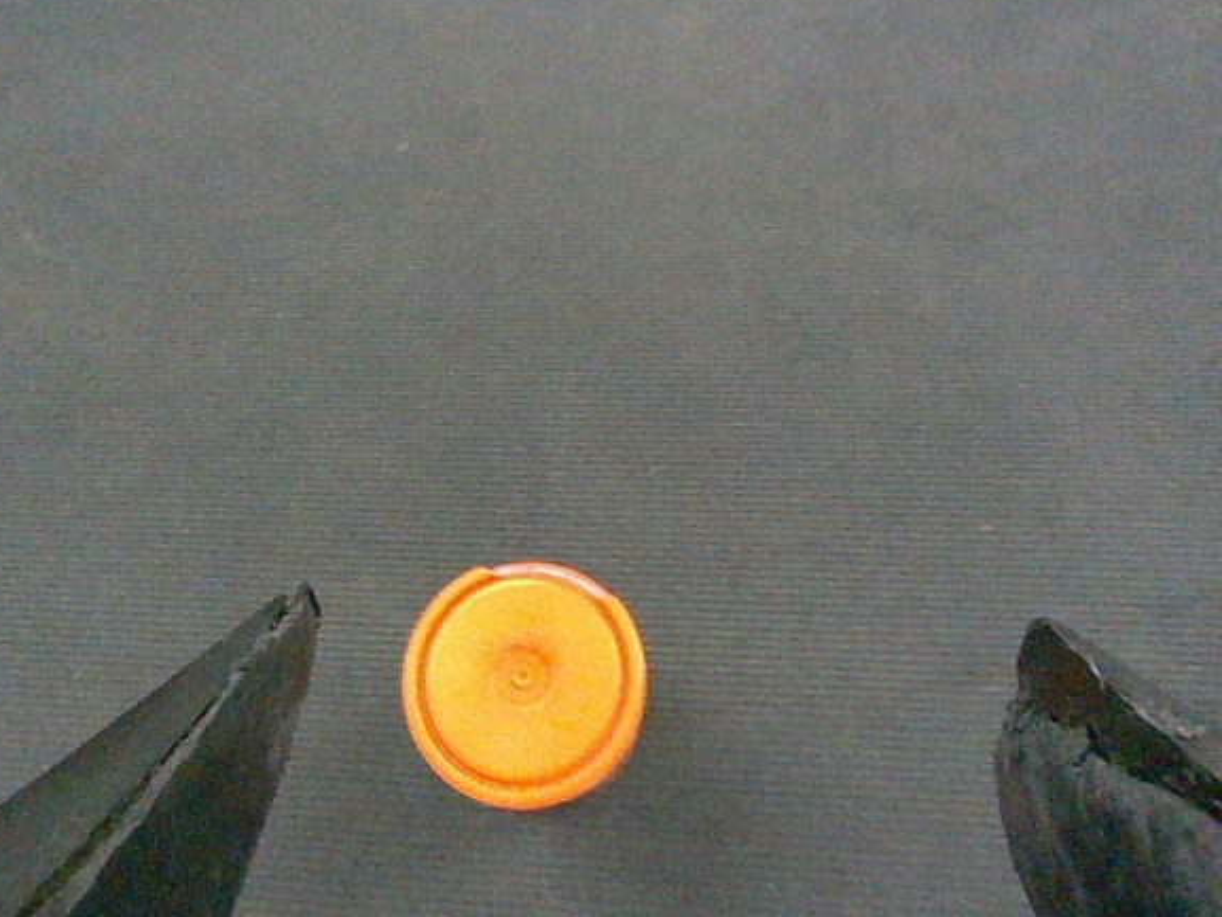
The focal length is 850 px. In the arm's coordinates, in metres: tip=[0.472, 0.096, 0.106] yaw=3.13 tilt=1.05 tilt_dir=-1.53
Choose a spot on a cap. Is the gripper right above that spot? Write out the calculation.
Cap: pixel (526, 687)
Spot straight below the gripper: (638, 733)
Offset right in the image ≈ -0.022 m
Offset up in the image ≈ 0.009 m
Image right, in the arm's axes = (cos(yaw), sin(yaw)) = (cos(3.13), sin(3.13)) = (-1.000, 0.012)
Image up, in the arm's axes = (-sin(yaw), cos(yaw)) = (-0.012, -1.000)
Move = offset right × image right + offset up × image up = -0.022 × (-1.000, 0.012) + 0.009 × (-0.012, -1.000) = (0.022, -0.009) m
New position = tip + move = (0.472, 0.096) + (0.022, -0.009) = (0.494, 0.087) m
Distance to move = √(0.022² + (-0.009)²) = 0.024 m
Lined up (within 0.02 m)? 0.024 ≥ 0.02, so no
